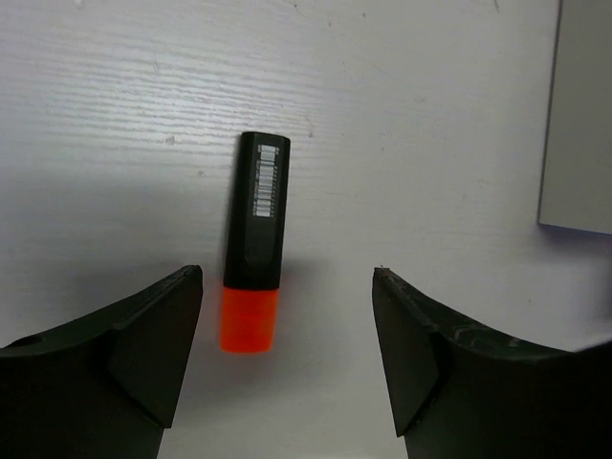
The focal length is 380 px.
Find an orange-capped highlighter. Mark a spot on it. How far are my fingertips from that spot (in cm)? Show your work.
Where the fingertips would meet: pixel (285, 275), depth ≈ 14.9 cm
Orange-capped highlighter: pixel (253, 255), depth ≈ 17.4 cm
Forward = object depth − fingertip depth = 17.4 − 14.9 = 2.5 cm
Right of the fingertips ≈ -1.5 cm
Down from the fingertips ≈ -0.6 cm
Straight-line distance = √(forward² + right² + down²) = √(2.5² + (-1.5)² + (-0.6)²) = 3.0 cm
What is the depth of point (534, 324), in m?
0.276
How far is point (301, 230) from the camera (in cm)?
19.7
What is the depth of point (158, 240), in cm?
17.3
